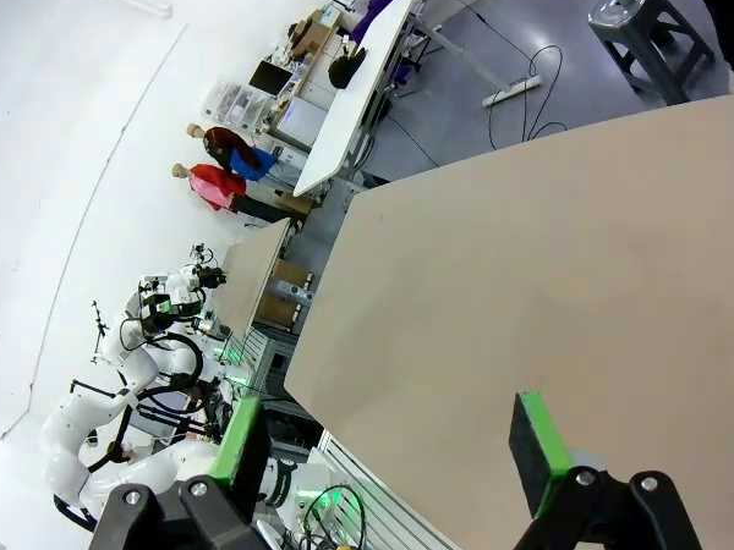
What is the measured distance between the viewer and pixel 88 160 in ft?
14.35

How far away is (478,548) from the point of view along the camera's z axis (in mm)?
451

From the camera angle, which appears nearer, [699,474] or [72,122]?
[699,474]

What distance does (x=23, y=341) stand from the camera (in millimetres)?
4291

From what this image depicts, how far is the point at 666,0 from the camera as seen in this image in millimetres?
1048

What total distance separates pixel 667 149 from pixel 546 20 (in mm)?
2461

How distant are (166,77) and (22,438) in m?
4.82

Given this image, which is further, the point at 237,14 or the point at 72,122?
the point at 237,14

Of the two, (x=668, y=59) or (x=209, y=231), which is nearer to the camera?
(x=668, y=59)

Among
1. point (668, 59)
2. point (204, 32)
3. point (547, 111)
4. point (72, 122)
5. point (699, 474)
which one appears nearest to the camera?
point (699, 474)

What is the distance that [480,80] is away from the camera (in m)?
2.74

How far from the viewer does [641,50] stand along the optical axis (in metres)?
1.14

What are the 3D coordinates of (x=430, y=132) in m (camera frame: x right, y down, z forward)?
(0.459, -1.047, 3.133)

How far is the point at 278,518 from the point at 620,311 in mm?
1016

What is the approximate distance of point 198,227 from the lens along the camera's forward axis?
508.9cm

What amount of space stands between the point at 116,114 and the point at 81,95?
0.54 m

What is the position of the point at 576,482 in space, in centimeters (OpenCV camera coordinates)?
(5.4, 5.3, 9.7)

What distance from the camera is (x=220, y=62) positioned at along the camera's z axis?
15.739ft

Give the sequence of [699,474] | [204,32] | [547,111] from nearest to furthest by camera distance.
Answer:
[699,474] → [547,111] → [204,32]

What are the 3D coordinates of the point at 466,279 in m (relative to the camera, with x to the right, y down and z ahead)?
(0.156, 0.006, 0.686)

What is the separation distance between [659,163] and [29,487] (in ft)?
18.86

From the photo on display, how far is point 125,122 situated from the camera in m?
4.49

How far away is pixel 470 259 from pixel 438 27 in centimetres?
391.9
